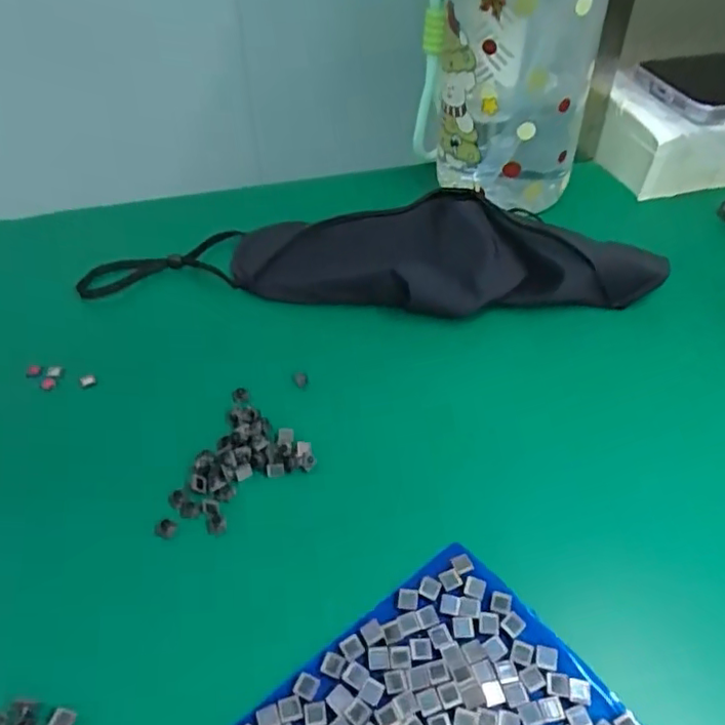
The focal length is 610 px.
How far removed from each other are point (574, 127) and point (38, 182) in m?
0.306

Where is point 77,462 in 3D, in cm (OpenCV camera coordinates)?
(-16.9, 5.9, 37.0)

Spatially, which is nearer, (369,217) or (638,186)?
(369,217)

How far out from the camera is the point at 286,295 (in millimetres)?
307

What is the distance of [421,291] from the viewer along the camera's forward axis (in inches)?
11.61

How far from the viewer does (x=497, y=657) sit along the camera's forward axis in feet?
0.609

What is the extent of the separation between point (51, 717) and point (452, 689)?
4.47 inches

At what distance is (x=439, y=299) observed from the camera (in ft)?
0.968

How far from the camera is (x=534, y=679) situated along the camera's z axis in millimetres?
181

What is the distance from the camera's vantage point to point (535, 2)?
27.9 centimetres

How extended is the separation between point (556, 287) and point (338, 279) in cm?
10.5

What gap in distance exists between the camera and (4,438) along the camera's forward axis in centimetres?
36.5

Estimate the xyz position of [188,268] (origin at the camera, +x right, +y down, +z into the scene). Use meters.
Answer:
(-0.091, -0.050, 0.321)

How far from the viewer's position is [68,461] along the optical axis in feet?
1.215

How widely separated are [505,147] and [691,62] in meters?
0.155

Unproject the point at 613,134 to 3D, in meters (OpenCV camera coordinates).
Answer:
(0.160, -0.145, 0.376)

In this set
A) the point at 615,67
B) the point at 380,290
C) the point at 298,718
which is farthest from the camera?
the point at 615,67

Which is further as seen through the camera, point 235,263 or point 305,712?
point 235,263

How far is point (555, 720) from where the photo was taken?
0.174m

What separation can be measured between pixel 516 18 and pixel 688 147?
0.140 metres

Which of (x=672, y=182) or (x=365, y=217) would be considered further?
(x=672, y=182)

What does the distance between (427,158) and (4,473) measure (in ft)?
1.086

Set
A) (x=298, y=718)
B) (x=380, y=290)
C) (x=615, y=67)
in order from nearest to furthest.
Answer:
(x=298, y=718) < (x=380, y=290) < (x=615, y=67)
